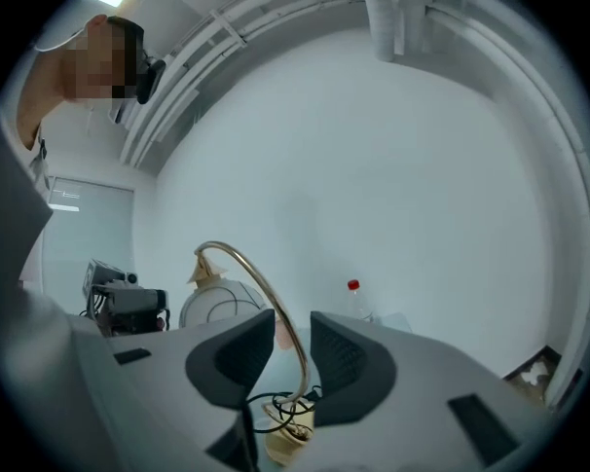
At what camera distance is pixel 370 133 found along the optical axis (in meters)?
0.520

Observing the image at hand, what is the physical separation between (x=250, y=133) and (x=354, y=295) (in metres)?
0.989

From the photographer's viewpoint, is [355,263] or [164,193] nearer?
[355,263]

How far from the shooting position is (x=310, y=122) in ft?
2.076

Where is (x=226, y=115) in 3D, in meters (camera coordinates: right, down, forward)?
(-0.535, -0.952, 0.903)

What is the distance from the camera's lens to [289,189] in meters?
0.657

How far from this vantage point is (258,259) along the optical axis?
2.305ft

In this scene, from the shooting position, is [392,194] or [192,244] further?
[192,244]

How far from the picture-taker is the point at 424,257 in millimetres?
428

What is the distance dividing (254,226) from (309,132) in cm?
53.7

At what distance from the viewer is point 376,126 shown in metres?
0.507

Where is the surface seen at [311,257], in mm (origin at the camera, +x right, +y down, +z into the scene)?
(67, 89, 602)

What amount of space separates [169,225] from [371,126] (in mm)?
1630

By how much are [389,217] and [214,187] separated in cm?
98.1

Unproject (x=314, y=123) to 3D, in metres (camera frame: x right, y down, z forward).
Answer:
(0.100, -0.559, 0.623)

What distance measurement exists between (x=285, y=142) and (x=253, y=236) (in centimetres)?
50.5

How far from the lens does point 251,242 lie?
0.723 meters

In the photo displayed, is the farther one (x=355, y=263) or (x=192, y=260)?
(x=192, y=260)

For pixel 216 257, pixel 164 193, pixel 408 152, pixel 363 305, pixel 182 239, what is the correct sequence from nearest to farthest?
pixel 363 305, pixel 408 152, pixel 216 257, pixel 182 239, pixel 164 193

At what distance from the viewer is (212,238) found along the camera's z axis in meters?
0.835

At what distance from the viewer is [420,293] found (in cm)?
42.3

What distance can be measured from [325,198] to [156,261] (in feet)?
5.815

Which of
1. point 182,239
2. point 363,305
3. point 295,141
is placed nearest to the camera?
point 363,305
